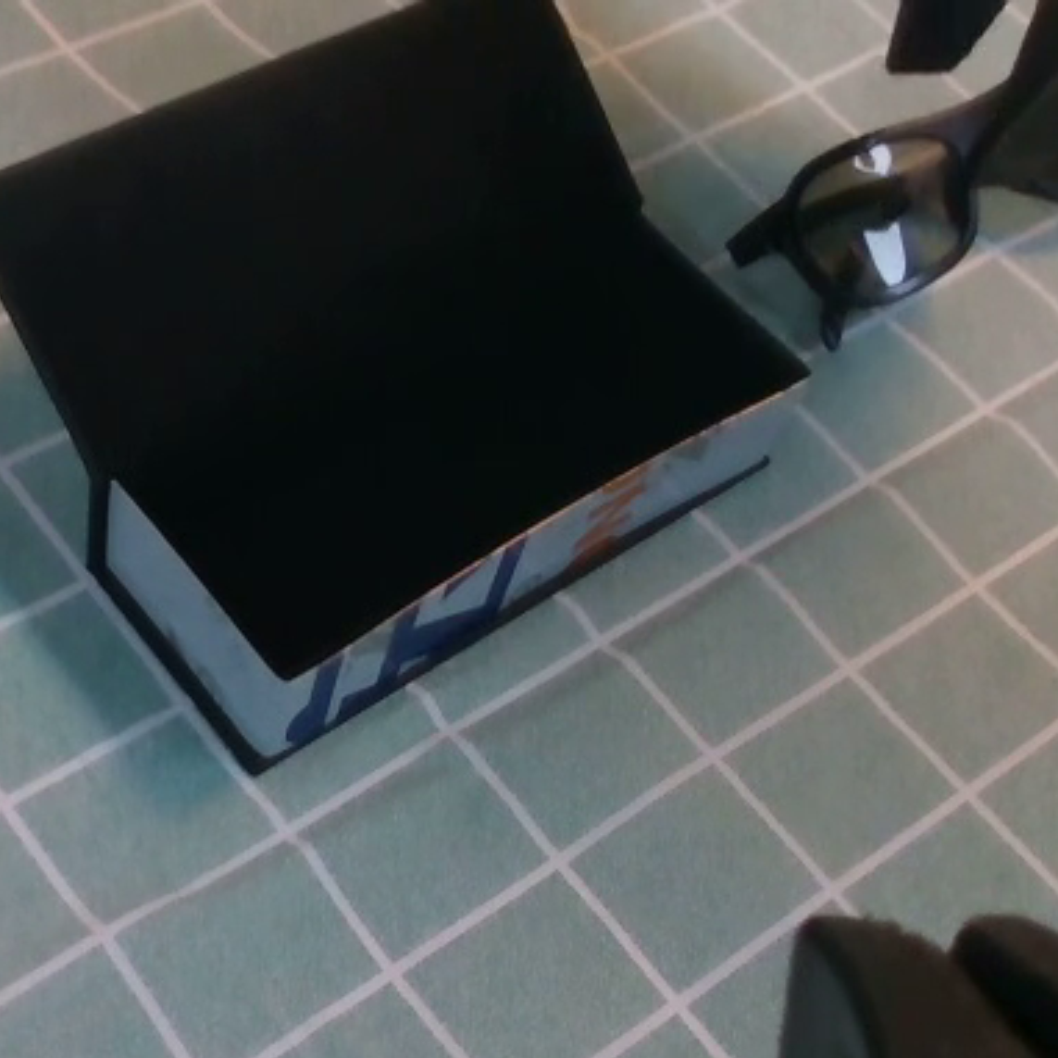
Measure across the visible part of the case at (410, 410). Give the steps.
Physical span ≈ 13.0 cm
Edges: (213, 87), (530, 606)
Span in pixels = √((530 − 213)² + (606 − 87)²) = 608 px
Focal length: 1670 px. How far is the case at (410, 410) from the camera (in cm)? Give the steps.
Depth = focal length × physical span / span in pixels = 1670 × 13.0 / 608 = 35.7 cm
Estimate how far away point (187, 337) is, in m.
0.35
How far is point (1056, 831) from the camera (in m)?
0.37
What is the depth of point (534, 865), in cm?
35.1
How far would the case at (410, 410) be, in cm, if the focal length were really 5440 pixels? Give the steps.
Depth = focal length × physical span / span in pixels = 5440 × 13.0 / 608 = 116.3 cm
